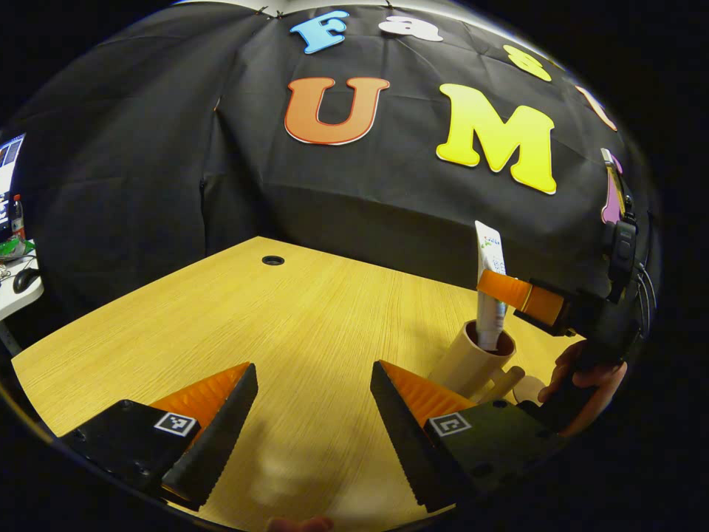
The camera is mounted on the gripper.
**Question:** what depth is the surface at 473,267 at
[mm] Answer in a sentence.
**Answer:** It's roughly 558 mm from the lens.

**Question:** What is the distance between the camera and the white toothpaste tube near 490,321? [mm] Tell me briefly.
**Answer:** Looks like 215 mm.

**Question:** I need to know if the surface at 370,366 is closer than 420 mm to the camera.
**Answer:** Yes

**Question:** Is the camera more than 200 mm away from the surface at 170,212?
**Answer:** Yes

